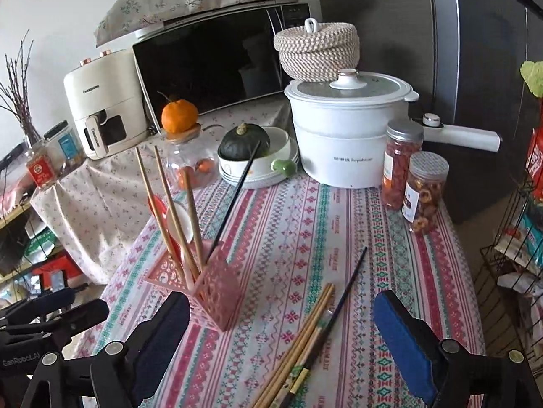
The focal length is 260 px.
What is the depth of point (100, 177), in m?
0.617
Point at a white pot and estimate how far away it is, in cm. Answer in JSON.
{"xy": [336, 162], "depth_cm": 42.4}
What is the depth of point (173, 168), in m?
0.531
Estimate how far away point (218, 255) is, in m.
0.289
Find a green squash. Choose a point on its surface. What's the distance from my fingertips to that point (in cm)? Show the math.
Where the fingertips would meet: pixel (285, 295), depth ≈ 12.9 cm
Green squash: pixel (240, 141), depth ≈ 47.4 cm
Forward = object depth - fingertip depth = 47.4 - 12.9 = 34.5 cm
Right of the fingertips ≈ -8.3 cm
Down from the fingertips ≈ -19.4 cm
Total distance = sqrt(forward^2 + right^2 + down^2) = sqrt(34.5^2 + (-8.3)^2 + (-19.4)^2) = 40.4 cm
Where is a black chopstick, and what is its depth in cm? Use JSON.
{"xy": [314, 352], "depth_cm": 26.9}
